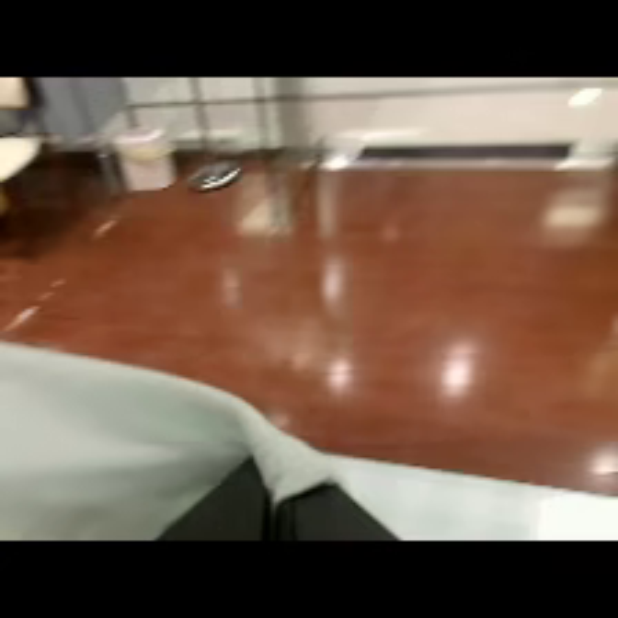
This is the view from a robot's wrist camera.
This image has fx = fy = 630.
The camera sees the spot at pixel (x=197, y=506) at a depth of 5.8 in.
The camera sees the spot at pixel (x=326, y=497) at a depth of 6.0 in.
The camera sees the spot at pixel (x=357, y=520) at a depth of 5.5 in.
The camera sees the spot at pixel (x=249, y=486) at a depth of 6.3 in.
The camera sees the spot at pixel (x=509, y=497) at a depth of 30.7 in.
